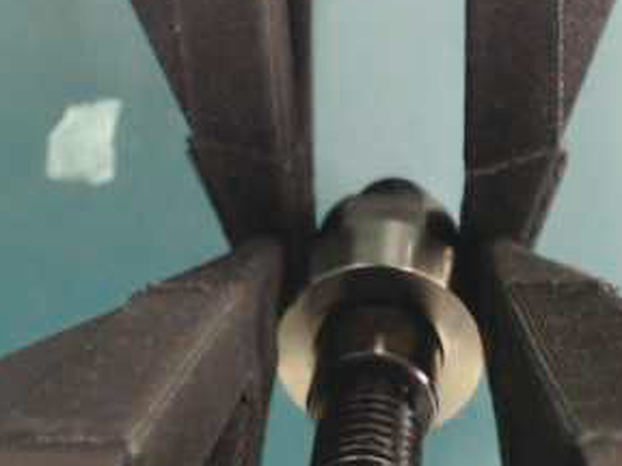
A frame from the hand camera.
[request] Distance to the point at (610, 320) exceeds distance to the point at (42, 408) by how much in centimetres?
[reply] 2.2 cm, approximately.
[request] Which is nearer to us in this shot, the point at (359, 296) or the point at (504, 104)?
[reply] The point at (504, 104) is nearer the lens.
[request] What is the depth value of the point at (599, 363) in centimetres?
[reply] About 10.0 cm.
[request] Please compute the straight-line distance between the point at (245, 147) and the point at (610, 320). Report lengths in centimetres.
[reply] Just about 3.5 cm.
